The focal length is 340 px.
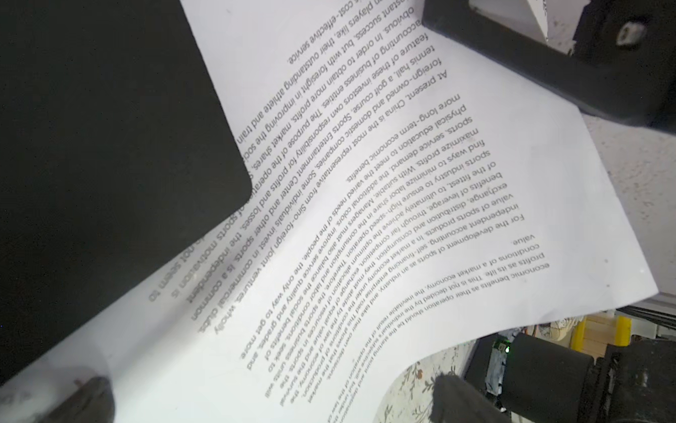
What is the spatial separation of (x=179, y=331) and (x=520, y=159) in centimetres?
15.4

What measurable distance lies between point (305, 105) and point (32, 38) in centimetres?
8.7

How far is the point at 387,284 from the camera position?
0.612 feet

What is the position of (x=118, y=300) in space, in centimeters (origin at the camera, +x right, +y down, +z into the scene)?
(-6.2, 2.4, 8.7)

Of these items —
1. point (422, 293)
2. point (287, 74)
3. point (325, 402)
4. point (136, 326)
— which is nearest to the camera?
point (136, 326)

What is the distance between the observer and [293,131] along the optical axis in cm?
12.9

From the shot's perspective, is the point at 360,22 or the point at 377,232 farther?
the point at 377,232

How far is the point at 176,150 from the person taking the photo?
3.67 inches

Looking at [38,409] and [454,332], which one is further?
[454,332]

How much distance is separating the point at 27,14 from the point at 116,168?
3.7 centimetres

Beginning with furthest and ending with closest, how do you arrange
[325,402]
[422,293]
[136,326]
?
[422,293], [325,402], [136,326]

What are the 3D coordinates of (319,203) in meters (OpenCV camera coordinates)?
(-0.009, -0.003, 0.145)

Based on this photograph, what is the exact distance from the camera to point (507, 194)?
171 millimetres

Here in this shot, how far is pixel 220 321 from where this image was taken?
114 millimetres

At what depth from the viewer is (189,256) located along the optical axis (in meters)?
0.10

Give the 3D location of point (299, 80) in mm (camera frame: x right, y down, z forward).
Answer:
(-16, -47, 128)

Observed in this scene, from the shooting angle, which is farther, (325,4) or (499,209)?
(499,209)

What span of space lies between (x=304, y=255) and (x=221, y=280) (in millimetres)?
40

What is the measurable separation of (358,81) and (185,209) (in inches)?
3.49

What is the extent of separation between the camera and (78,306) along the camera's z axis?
7.8cm

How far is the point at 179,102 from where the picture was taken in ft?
0.30

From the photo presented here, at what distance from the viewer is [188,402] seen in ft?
0.35

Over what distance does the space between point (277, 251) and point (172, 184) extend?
4.9 cm
